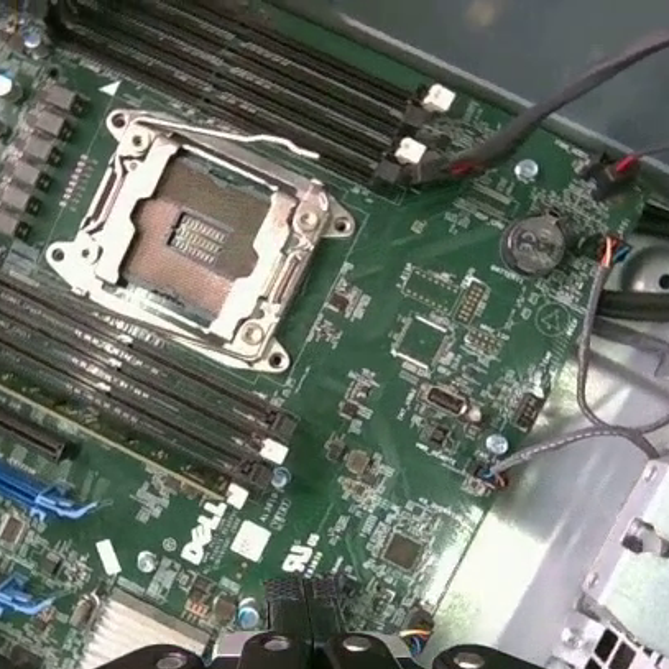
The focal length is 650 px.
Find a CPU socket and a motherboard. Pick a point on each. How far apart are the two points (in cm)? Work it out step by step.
CPU socket: at (199, 234), depth ≈ 24.5 cm
Motherboard: at (130, 344), depth ≈ 24.8 cm
Difference across the image ≈ 4.9 cm
Depth difference = 24.8 - 24.5 = 0.3 cm
Straight-line distance = √(difference across the image² + depth difference²) = √(4.9² + 0.3²) = 4.9 cm
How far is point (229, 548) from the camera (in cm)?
25.2
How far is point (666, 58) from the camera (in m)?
0.182
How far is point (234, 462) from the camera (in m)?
0.246
